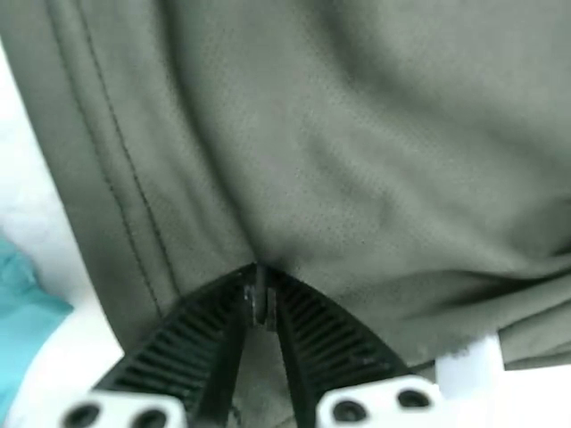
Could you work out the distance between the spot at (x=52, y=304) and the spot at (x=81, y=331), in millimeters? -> 12
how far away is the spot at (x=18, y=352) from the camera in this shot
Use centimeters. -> 12.4
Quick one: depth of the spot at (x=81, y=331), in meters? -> 0.128
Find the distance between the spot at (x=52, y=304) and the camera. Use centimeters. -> 12.4
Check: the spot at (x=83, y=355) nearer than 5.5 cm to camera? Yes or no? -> No
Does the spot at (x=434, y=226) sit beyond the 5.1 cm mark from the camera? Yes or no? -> Yes
